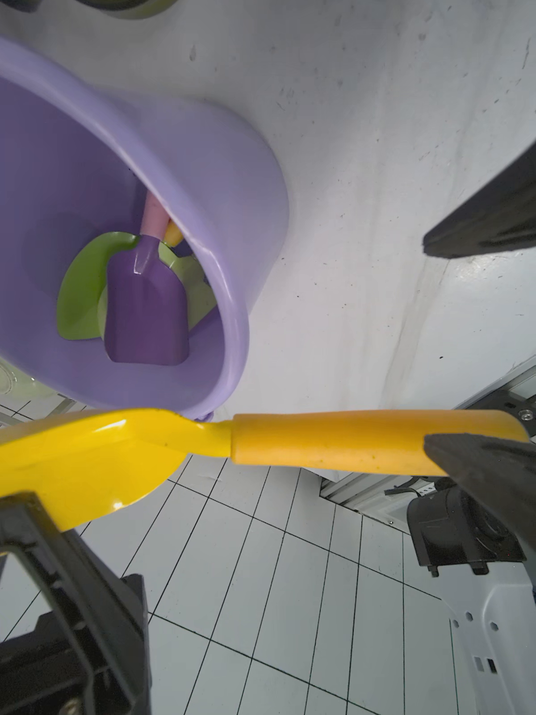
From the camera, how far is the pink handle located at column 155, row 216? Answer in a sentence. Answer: I'd estimate 23.2 cm.
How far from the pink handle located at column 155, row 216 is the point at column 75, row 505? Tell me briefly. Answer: Looks like 20.4 cm.
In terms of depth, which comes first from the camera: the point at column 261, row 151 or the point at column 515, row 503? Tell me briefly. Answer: The point at column 515, row 503.
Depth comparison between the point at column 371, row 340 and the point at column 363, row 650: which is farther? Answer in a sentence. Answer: That's the point at column 363, row 650.
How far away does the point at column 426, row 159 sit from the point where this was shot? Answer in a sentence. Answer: The point at column 426, row 159 sits about 21.6 cm away.
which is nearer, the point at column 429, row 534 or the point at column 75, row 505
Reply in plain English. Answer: The point at column 75, row 505, by the look of it.
